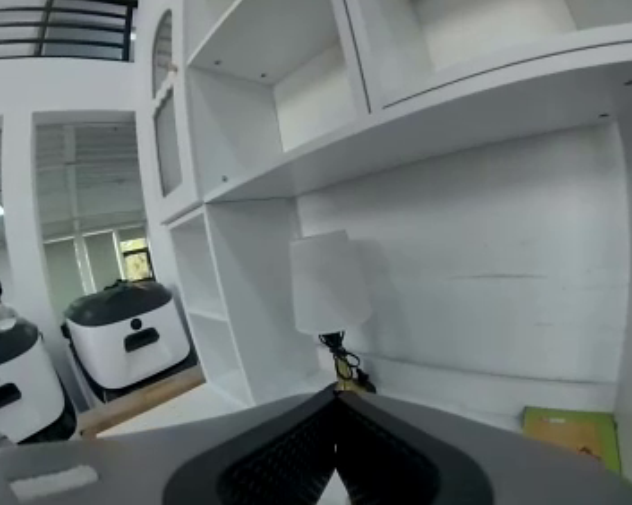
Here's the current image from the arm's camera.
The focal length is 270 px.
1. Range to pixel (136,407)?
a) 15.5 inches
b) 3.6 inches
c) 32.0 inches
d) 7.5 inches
c
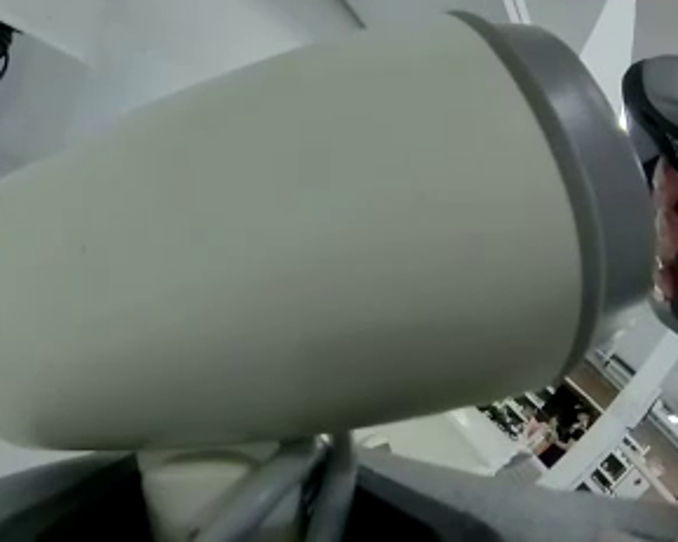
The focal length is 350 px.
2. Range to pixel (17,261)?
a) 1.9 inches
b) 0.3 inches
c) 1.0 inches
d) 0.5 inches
a
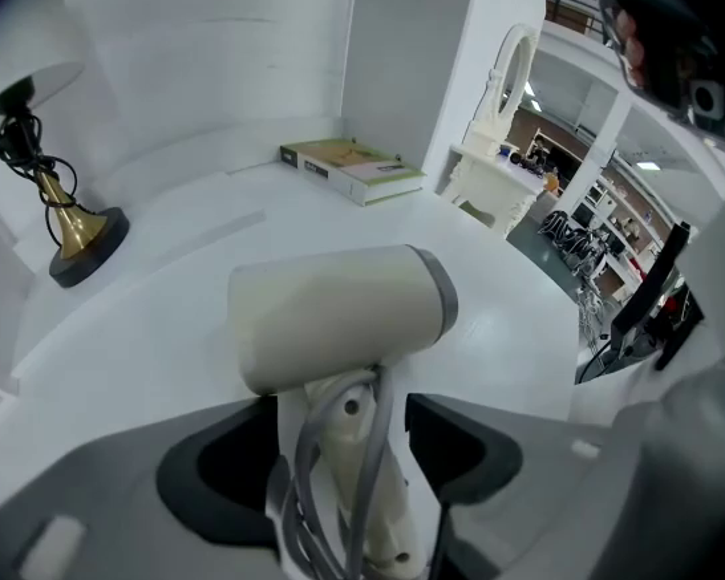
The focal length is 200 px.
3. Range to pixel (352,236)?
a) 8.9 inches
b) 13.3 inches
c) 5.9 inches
a
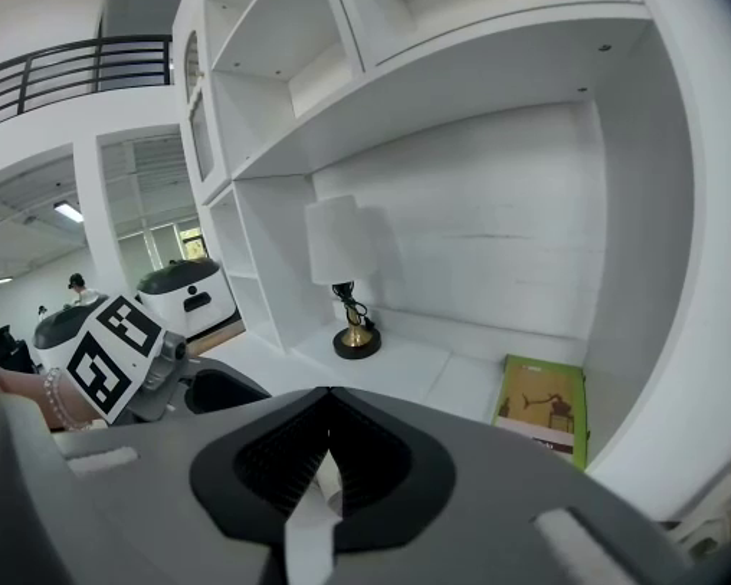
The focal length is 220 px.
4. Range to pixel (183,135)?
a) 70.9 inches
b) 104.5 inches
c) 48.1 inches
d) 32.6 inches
c
